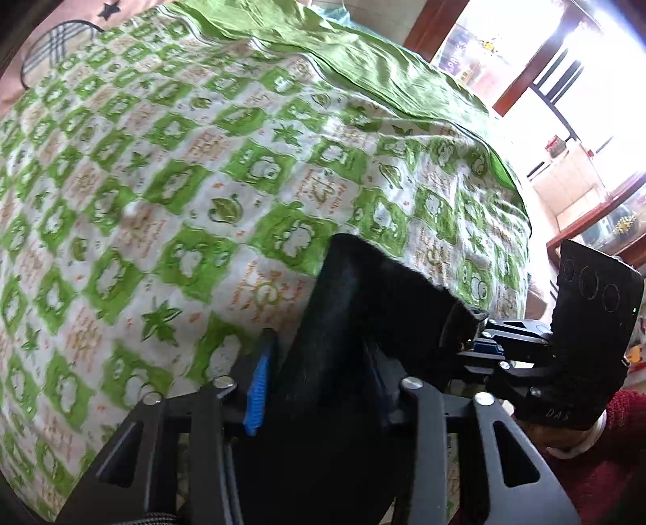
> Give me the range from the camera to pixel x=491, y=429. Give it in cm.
4.9 centimetres.
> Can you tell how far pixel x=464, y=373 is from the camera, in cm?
11.0 centimetres.
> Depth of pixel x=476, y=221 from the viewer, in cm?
21.1 centimetres.
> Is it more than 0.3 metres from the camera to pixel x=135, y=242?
No.
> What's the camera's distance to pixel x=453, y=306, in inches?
4.3 inches.
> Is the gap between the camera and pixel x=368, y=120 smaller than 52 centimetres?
Yes.
